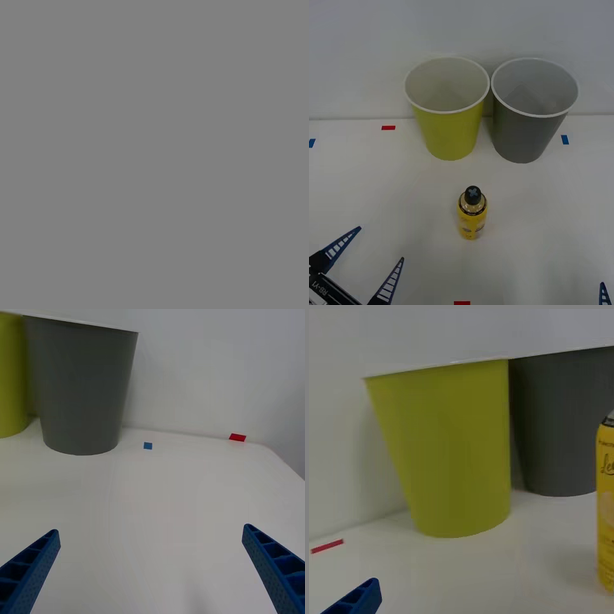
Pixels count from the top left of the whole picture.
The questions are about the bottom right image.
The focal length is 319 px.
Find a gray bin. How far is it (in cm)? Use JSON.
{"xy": [565, 423], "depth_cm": 48.4}
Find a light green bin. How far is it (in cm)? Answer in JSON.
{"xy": [450, 448], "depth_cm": 39.6}
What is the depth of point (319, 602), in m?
0.348
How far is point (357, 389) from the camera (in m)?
0.483
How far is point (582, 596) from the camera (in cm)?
30.4
